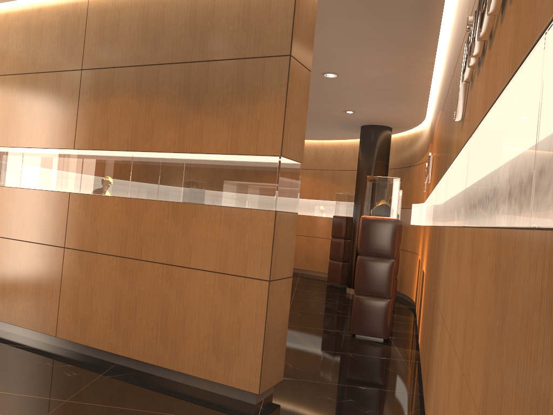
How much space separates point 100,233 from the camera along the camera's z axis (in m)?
4.26

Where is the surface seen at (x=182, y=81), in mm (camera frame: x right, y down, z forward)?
(-771, -1034, 3942)

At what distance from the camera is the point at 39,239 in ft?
15.1

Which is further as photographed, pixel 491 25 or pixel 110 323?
pixel 110 323

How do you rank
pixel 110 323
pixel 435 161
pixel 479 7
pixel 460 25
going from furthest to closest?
pixel 435 161
pixel 110 323
pixel 460 25
pixel 479 7

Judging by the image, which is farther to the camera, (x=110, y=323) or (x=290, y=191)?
(x=110, y=323)

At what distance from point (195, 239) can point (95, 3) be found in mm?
2455

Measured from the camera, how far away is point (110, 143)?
14.0 feet

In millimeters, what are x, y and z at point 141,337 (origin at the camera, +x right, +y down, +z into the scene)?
(-1124, 1083, 3995)

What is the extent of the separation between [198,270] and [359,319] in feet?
9.18

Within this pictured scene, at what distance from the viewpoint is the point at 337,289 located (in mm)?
9773

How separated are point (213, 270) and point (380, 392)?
178cm

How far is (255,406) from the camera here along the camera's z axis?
3539 mm

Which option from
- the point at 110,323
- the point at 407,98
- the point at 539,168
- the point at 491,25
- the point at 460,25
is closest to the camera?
the point at 539,168

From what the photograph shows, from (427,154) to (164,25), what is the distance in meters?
5.63

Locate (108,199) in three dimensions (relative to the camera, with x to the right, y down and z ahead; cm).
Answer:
(-149, -7, 424)

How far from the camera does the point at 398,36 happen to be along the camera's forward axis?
15.8ft

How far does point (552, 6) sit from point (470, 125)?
4.18 ft

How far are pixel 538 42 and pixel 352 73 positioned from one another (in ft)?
17.5

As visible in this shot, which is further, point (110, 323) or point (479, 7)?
point (110, 323)

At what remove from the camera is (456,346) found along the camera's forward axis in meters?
1.96

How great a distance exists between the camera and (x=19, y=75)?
15.9ft

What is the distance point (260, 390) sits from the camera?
11.5ft
